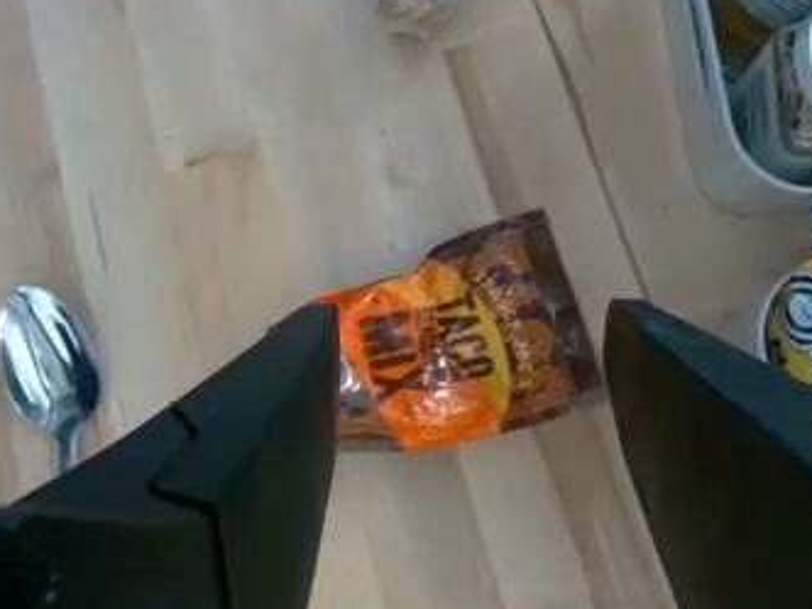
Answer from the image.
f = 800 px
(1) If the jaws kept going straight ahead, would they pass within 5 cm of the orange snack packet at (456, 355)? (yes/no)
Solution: No.
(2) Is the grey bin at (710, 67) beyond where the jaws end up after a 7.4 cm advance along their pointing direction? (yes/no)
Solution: Yes.
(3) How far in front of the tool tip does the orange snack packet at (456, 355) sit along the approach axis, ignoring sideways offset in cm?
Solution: About 17.0 cm.
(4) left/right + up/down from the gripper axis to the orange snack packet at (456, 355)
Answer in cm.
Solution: 0.6 cm to the right, 10.4 cm down.
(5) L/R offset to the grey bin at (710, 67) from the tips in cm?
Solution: 8.1 cm to the right.
